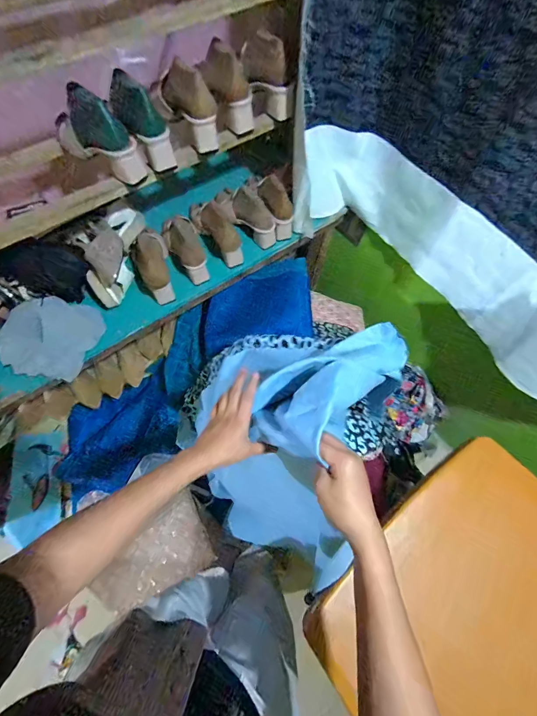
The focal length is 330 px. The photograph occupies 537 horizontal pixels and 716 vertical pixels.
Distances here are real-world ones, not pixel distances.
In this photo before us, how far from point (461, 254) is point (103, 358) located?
3.599 ft

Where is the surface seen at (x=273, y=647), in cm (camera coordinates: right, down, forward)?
(0.9, 53.1, 59.8)

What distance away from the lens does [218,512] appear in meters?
1.099

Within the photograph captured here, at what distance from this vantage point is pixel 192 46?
727 mm

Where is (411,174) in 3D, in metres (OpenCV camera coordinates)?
(0.342, -0.440, 0.781)

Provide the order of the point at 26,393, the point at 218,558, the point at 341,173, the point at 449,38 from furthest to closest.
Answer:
1. the point at 218,558
2. the point at 341,173
3. the point at 26,393
4. the point at 449,38

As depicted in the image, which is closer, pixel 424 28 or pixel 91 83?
pixel 424 28

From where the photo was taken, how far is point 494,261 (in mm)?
701

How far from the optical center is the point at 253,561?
1038mm

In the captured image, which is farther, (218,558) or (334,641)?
(218,558)

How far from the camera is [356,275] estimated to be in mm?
1109

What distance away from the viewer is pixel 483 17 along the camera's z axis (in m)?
0.517

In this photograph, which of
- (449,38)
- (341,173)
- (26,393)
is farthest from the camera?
(341,173)

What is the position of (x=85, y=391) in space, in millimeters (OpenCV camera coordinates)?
(-642, 118, 1144)

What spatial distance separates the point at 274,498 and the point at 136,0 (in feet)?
4.197

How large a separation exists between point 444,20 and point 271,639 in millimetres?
1142

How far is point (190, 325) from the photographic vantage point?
107.4cm

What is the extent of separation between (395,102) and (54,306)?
858 mm

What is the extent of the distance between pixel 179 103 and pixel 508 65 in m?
0.575

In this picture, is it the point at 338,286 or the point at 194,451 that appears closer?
the point at 194,451

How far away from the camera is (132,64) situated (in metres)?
0.717

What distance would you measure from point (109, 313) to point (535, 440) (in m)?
1.234

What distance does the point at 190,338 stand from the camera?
3.592ft
